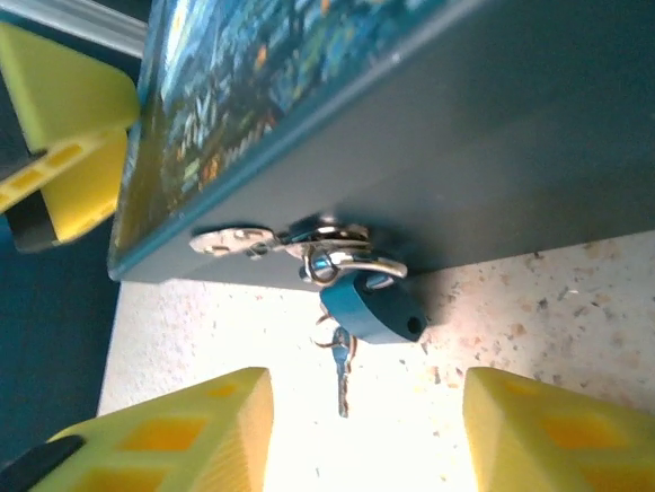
### If depth is the z coordinate along the optical axis, pointing away from the lens, is the depth of the catch seen at (244, 240) higher than that of the key seen at (342, 379)?
No

### If the photo is flipped horizontally, on which side of the padlock seen at (372, 310) would the catch seen at (244, 240) appear: right or left?
Right

### Which wording, farther from or closer to, turns 'the key seen at (342, 379) is ___ the lens than the catch seen at (244, 240)' into a correct statement?
Farther from

### Would a robot be mistaken if it reported that the padlock seen at (372, 310) appears left of the catch seen at (244, 240) in the camera image?
Yes

